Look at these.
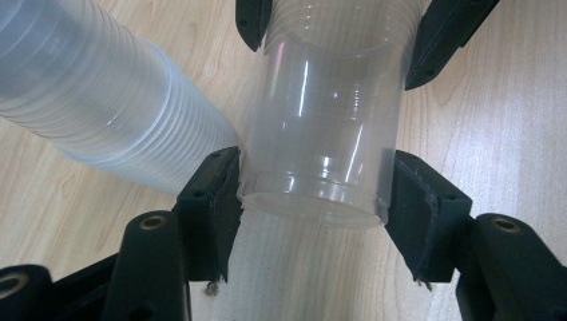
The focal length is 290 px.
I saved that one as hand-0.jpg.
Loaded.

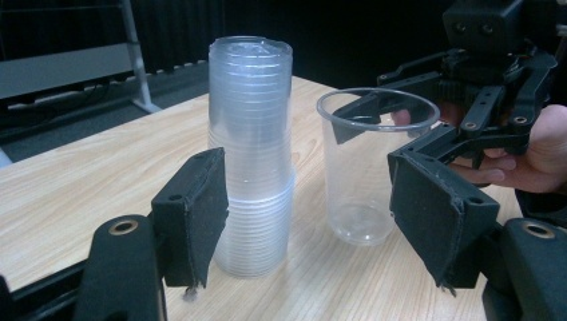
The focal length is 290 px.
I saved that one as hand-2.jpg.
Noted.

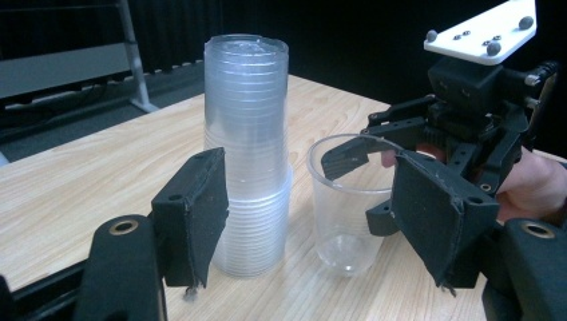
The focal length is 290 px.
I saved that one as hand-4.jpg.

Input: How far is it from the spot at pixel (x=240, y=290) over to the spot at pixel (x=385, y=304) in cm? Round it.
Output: 12 centimeters.
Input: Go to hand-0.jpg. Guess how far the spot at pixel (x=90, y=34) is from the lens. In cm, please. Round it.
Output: 10 centimeters.
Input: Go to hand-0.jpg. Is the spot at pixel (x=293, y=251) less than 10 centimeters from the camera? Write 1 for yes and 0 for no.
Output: 0
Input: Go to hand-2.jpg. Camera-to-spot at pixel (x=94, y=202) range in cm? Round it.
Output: 31 centimeters.
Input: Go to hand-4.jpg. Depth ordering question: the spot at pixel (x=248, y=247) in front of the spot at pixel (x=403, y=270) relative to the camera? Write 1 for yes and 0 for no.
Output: 1
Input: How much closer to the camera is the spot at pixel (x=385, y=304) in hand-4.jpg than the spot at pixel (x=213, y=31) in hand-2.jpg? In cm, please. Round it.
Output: 229 centimeters.
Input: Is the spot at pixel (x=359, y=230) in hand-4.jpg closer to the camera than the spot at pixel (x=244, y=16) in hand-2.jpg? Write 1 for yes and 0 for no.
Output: 1
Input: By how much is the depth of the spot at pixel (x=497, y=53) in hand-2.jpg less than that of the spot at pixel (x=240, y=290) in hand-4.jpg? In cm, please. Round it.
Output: 6 centimeters.
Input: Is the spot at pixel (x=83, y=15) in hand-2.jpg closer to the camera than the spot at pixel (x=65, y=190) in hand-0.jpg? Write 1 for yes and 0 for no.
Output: 0
